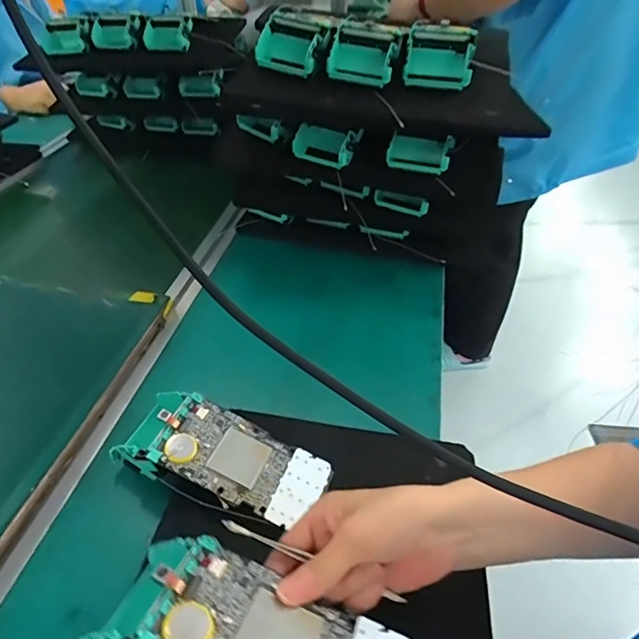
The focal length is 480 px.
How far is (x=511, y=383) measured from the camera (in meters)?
1.644

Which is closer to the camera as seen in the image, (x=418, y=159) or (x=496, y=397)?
(x=418, y=159)

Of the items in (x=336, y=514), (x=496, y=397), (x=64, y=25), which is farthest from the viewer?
(x=496, y=397)

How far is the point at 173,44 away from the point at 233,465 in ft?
2.418

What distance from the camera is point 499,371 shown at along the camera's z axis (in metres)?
1.607

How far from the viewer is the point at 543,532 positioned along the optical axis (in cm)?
30.2

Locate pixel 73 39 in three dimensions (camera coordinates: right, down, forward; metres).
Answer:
(-0.420, -0.478, 0.812)

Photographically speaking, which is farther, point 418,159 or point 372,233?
point 372,233

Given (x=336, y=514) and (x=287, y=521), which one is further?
(x=287, y=521)

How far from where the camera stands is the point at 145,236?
3.550 ft

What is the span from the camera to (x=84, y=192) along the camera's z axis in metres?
1.016

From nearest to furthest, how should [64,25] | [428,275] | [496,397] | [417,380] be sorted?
[417,380] < [428,275] < [64,25] < [496,397]

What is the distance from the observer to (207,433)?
1.285 feet

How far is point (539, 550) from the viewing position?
307 millimetres

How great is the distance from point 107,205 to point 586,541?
1066 mm

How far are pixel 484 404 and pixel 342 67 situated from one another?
136.7cm

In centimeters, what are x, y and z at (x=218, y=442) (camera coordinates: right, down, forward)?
(-8.2, 10.0, 38.9)

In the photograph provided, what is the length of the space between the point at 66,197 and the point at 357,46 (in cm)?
74.5

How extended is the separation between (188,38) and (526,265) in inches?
43.27

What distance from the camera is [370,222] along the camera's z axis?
648mm

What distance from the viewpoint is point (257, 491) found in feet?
1.217

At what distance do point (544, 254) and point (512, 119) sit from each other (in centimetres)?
101.4

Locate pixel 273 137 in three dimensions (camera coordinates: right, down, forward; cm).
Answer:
(-5.7, -22.5, 59.0)
